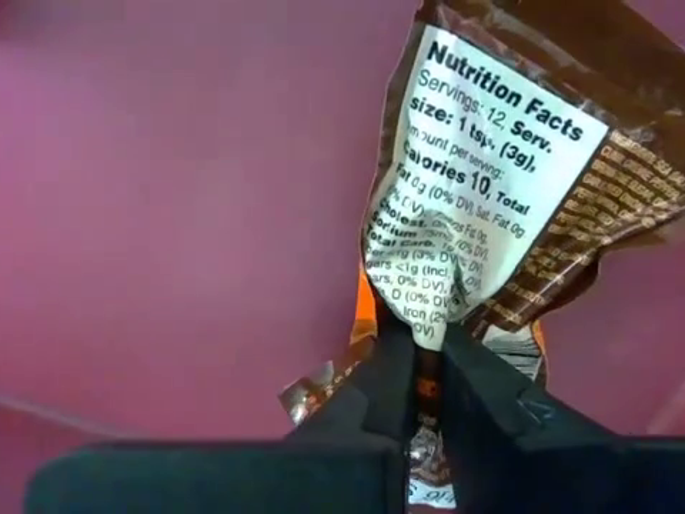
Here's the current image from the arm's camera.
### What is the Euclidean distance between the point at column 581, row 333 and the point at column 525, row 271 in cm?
5.0 cm

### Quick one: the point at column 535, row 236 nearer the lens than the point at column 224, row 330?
yes

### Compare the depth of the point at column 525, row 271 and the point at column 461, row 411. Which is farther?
the point at column 525, row 271

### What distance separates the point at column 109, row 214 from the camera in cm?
13.1 cm

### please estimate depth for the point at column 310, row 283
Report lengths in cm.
13.3 cm

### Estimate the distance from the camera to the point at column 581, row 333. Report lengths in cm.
13.0 cm

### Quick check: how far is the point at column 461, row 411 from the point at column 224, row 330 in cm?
8.7 cm

